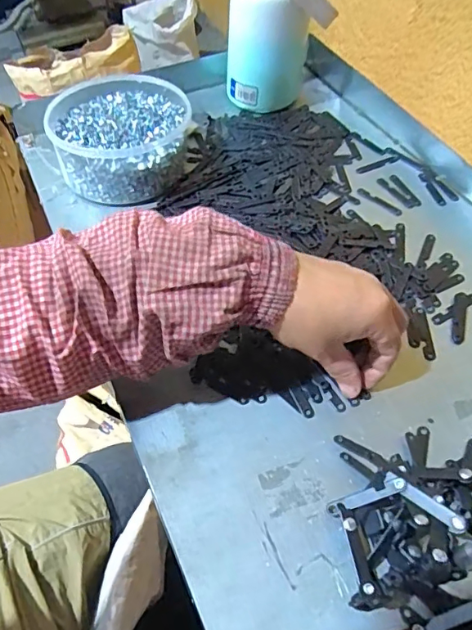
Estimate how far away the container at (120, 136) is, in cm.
55.0
